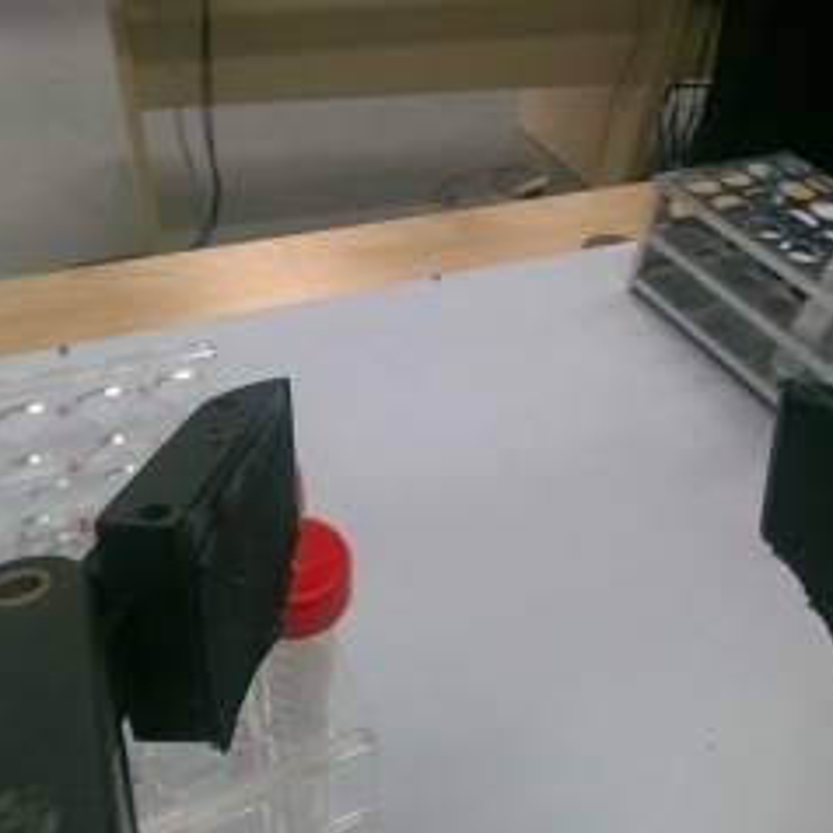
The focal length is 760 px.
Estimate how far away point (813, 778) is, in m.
0.25
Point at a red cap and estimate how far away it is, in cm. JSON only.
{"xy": [323, 558], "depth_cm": 13.9}
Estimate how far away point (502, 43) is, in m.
1.55
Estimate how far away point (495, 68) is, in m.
1.58
